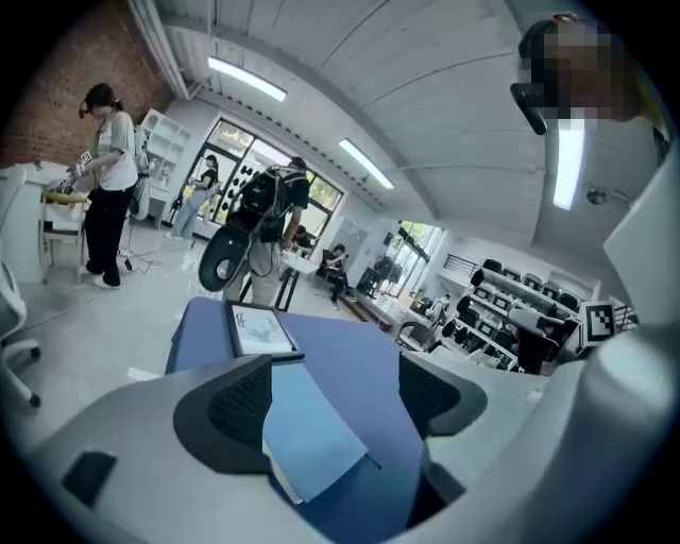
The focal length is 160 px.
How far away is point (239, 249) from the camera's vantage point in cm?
98.6

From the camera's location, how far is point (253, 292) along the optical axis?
1254 millimetres

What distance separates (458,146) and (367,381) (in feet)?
8.33

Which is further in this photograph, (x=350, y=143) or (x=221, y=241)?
(x=350, y=143)

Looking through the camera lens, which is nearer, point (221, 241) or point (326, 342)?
point (326, 342)

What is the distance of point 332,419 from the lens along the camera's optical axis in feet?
0.78

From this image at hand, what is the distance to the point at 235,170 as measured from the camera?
9.318ft

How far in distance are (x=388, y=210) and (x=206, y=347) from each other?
199.25 inches

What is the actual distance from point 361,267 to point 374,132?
3561mm

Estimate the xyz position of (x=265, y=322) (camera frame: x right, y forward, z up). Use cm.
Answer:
(-20.5, 40.1, -13.5)

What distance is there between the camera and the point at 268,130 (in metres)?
2.57

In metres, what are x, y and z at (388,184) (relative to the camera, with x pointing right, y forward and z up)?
(0.867, 2.647, 1.624)

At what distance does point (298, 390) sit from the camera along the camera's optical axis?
0.27 metres

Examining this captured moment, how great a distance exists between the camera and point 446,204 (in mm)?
2795

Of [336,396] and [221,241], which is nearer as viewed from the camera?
[336,396]

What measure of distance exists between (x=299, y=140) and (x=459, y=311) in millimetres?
4583

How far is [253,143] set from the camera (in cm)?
276.0
